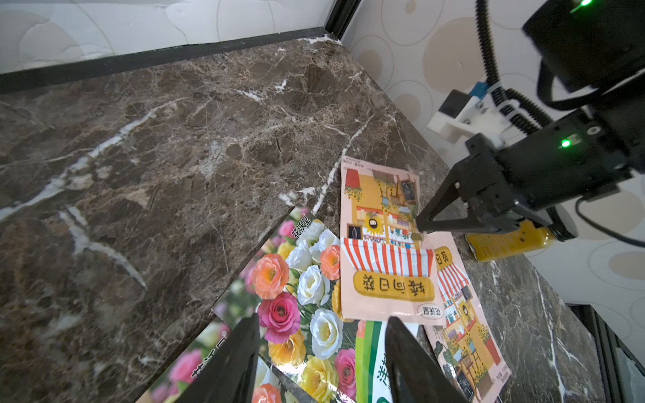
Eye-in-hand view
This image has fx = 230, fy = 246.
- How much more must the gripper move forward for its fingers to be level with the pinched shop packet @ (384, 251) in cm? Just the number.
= 13.9
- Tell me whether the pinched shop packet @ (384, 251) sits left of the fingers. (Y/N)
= N
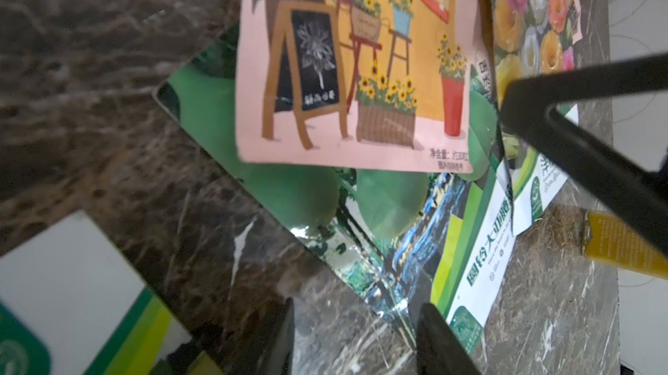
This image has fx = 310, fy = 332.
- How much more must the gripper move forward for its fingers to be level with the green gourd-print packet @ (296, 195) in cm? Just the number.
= 2.0
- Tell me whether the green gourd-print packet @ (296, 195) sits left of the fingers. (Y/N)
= Y
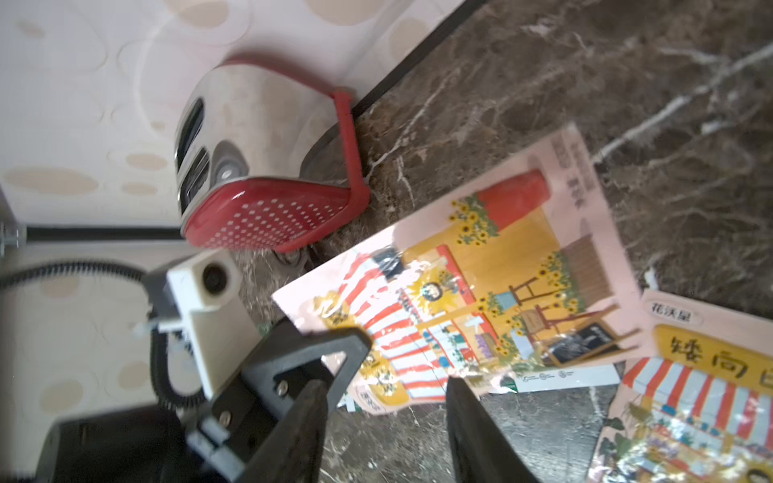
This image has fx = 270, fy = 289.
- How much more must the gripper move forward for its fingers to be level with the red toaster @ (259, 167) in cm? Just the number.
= 23.2
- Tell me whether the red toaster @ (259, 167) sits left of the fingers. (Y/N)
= Y
